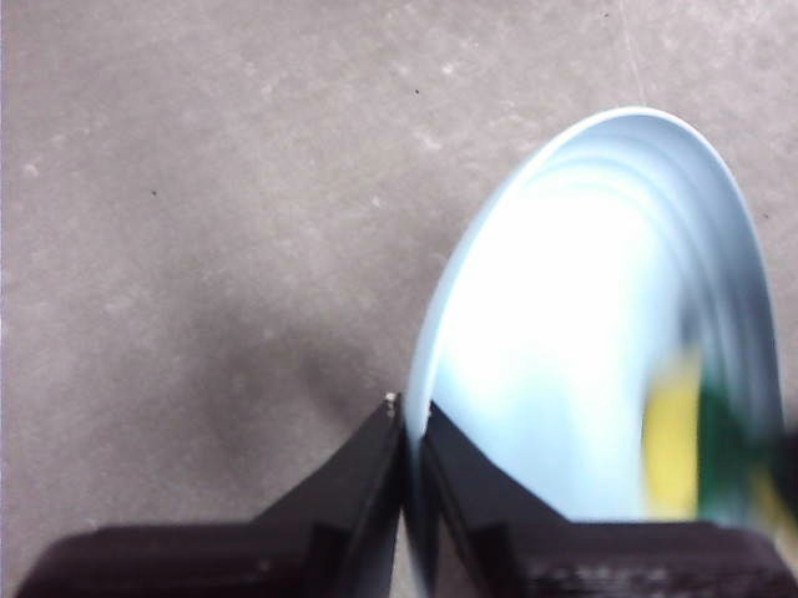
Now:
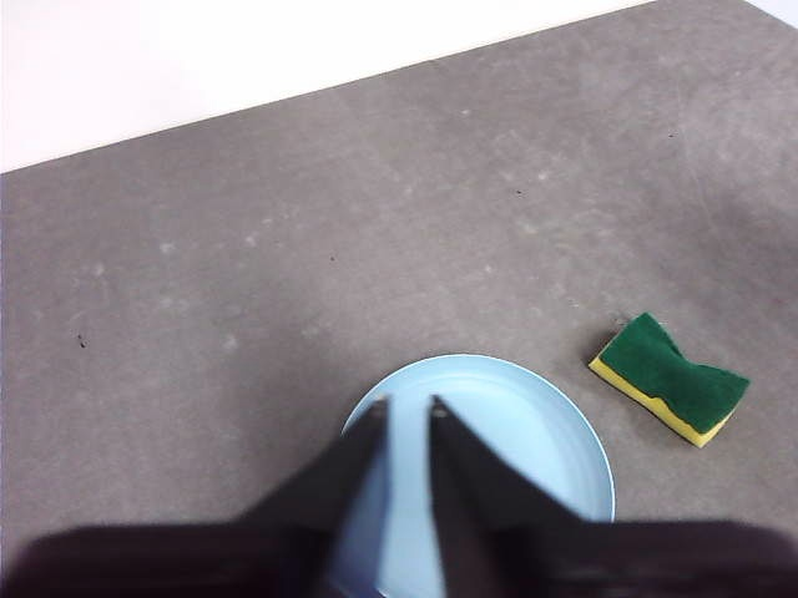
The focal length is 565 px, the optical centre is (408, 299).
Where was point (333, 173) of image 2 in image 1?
[159, 64]
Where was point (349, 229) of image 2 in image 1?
[181, 148]
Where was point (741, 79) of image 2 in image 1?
out of view
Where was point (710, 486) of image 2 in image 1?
hidden
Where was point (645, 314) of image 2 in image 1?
hidden
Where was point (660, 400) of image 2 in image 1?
hidden
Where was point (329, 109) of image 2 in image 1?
out of view
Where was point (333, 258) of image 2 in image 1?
[156, 191]
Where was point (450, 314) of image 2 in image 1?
[324, 268]
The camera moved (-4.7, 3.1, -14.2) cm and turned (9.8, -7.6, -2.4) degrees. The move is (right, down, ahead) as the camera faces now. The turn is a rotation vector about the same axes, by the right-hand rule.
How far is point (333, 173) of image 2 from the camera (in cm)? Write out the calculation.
In image 1: (159, 64)
Lens distortion: small
With the camera's turn undone = (159, 64) rotated by (-9.8, 7.6, 2.4) degrees = (262, 171)
Parallax in x = 262 - 333 = -71 px
Pixels from centre = 262 - 408 = -146 px
Depth = (focal length * move right - pixels from centre * move ahead) / parallax = (565 * (-4.7) - (-146) * (-14.2)) / (-71) = (-2655.5 - 2073.2) / (-71) = -4728.7 / (-71) = 66.6 cm
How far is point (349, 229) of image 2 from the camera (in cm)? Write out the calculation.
In image 1: (181, 148)
Lens distortion: small
With the camera's turn undone = (181, 148) rotated by (-9.8, 7.6, 2.4) degrees = (274, 245)
Parallax in x = 274 - 349 = -75 px
Pixels from centre = 274 - 408 = -134 px
Depth = (focal length * move right - pixels from centre * move ahead) / parallax = (565 * (-4.7) - (-134) * (-14.2)) / (-75) = (-2655.5 - 1902.8) / (-75) = -4558.3 / (-75) = 60.8 cm
